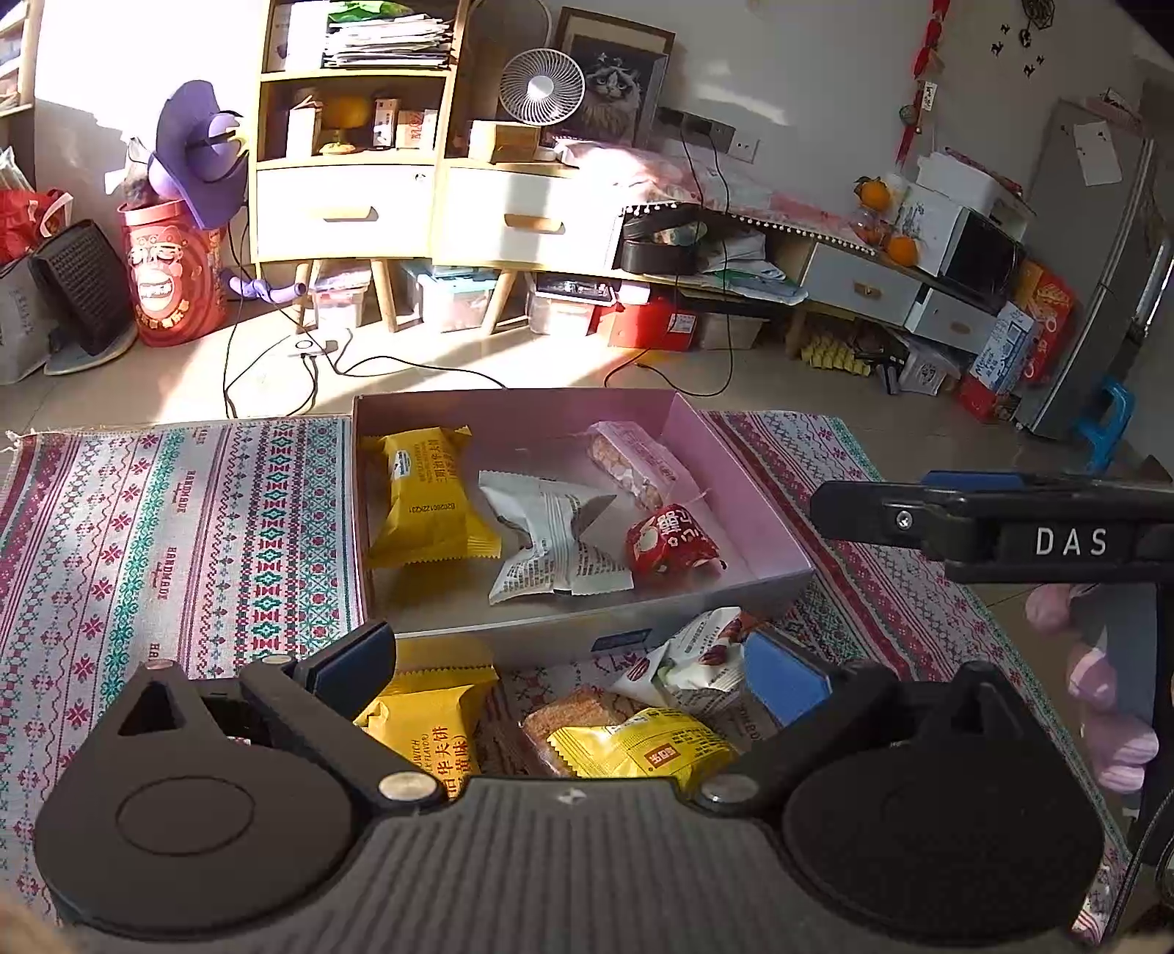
Question: If a lamp at the camera lit two equally pale objects, which would get more light, the yellow wrapper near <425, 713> or the small red packet near <666, 544>? Return JSON.
Answer: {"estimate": "the yellow wrapper"}

Question: Someone ordered these by distance from the lens, farthest first: the yellow wrapper, then the small red packet near <666, 544>. Is that wrong or correct? Return JSON.
Answer: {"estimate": "wrong"}

Question: If you listed the objects in the order a Hebrew reader scans a line, which comes last, the yellow packet near <434, 521> or the small red packet near <666, 544>? Return JSON.
Answer: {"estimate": "the yellow packet"}

Question: To crop this photo so the yellow wrapper stays in but the small red packet near <666, 544> is cut off, which side should I trim from, left or right? Return JSON.
Answer: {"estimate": "right"}

Question: If y increases upward from the bottom of the image, is the y of the small red packet near <666, 544> minus the y of the yellow wrapper negative or positive? Return JSON.
Answer: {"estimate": "positive"}

